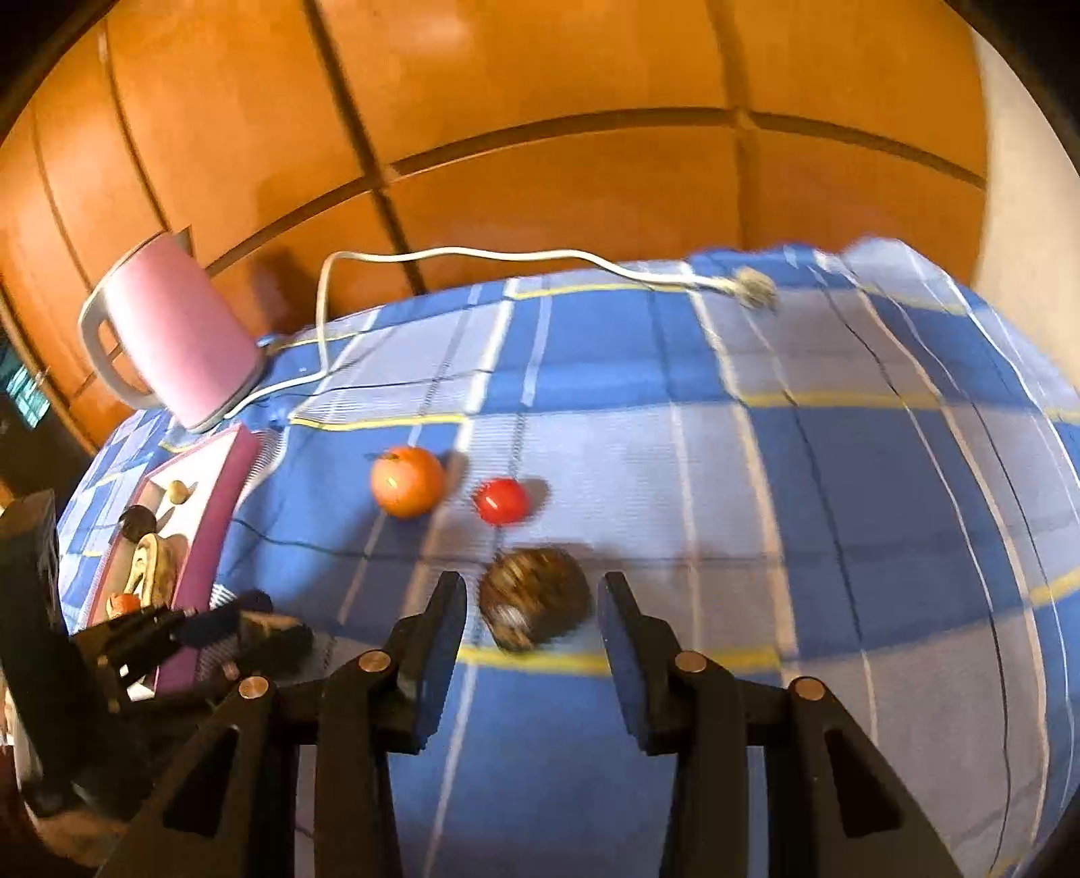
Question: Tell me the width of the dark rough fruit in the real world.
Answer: 4.5 centimetres

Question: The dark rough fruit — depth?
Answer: 15.7 centimetres

